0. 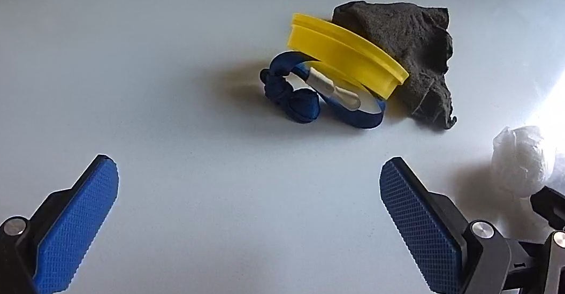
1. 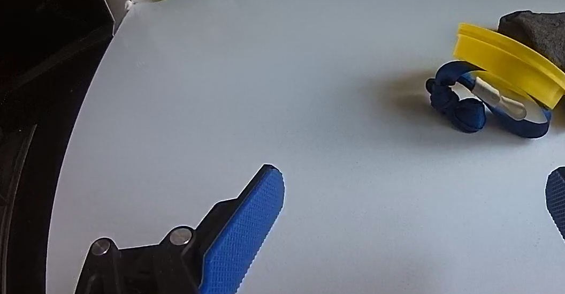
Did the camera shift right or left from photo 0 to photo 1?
left
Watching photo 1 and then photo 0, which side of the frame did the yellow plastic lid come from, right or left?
right
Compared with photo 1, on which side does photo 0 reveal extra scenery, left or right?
right
